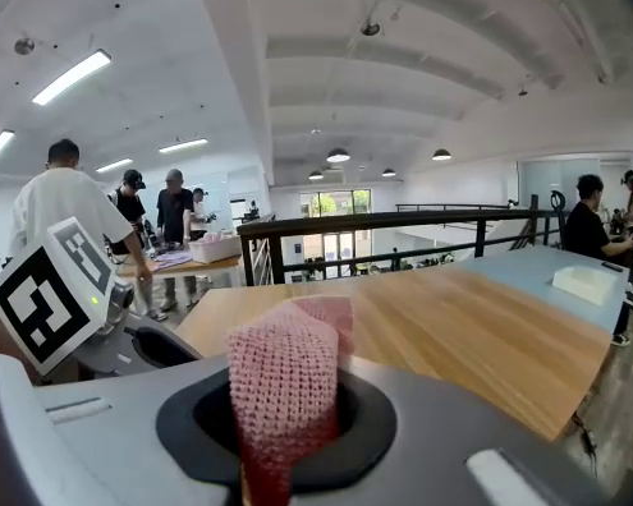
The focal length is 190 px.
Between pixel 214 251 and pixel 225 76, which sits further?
pixel 225 76

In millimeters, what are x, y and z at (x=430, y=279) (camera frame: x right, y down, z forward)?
(492, 112, 797)

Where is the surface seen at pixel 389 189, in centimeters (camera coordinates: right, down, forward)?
(293.7, -247.0, 742.5)

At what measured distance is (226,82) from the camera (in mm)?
2672

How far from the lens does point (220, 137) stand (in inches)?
164.98

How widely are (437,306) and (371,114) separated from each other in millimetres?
5589

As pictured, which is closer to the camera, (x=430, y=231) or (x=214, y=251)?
(x=214, y=251)

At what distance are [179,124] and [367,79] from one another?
4501mm

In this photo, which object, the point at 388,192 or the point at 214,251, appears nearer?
the point at 214,251

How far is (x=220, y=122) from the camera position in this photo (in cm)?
390.2

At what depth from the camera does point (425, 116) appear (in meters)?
4.630

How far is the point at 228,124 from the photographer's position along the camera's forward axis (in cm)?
405.9

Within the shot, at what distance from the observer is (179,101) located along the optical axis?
2743 mm

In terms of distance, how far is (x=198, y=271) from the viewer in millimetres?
1148

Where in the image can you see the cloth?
(285,382)

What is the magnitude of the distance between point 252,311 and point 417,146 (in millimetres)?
8076

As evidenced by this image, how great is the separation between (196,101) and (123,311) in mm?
4889

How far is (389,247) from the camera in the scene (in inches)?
306.34
